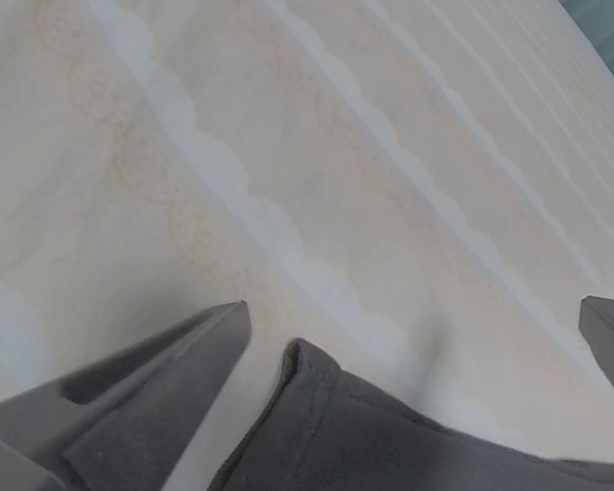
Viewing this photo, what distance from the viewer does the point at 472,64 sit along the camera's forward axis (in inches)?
9.41

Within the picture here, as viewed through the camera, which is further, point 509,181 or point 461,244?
point 509,181

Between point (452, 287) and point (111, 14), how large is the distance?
179 mm

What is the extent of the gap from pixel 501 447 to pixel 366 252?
104 mm

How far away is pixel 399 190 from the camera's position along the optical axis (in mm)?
163

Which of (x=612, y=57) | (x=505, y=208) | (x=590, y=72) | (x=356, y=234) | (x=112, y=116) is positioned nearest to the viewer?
(x=112, y=116)

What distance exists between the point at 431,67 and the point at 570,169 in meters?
0.178

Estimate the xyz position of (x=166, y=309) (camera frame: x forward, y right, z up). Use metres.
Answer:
(0.109, -0.040, -0.019)

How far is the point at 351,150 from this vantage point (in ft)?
0.515

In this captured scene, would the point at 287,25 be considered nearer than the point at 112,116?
No

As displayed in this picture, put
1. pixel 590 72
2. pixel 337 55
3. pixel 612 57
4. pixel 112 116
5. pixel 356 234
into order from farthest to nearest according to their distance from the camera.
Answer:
pixel 612 57
pixel 590 72
pixel 337 55
pixel 356 234
pixel 112 116

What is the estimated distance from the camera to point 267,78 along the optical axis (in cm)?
14.6

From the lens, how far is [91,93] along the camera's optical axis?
4.35 inches

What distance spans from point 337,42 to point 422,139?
6.9 cm

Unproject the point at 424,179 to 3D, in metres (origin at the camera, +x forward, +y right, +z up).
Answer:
(0.173, 0.057, 0.031)

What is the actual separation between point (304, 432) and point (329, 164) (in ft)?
0.317

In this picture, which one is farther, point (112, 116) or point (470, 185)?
point (470, 185)

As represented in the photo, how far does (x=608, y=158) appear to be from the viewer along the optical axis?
13.91 inches

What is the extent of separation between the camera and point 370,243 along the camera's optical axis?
14.8 centimetres

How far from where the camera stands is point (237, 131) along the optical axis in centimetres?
13.4

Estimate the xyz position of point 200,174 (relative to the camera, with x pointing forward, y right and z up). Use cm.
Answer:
(12.4, -3.6, 2.2)

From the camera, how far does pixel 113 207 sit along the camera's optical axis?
108 millimetres
